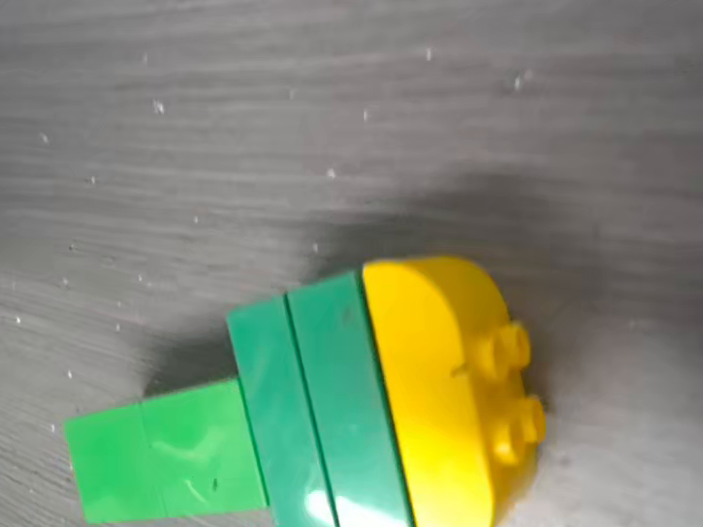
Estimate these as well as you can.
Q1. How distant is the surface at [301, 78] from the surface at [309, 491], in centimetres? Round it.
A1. ~10 centimetres

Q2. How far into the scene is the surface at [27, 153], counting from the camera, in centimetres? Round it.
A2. The camera is 25 centimetres from the surface at [27, 153].

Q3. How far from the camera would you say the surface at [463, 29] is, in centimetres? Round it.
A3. Somewhere near 16 centimetres.

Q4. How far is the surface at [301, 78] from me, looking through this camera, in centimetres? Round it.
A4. It's about 18 centimetres away.

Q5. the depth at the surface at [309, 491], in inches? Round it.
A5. Around 6 inches.

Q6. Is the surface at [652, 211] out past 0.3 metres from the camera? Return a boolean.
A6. false

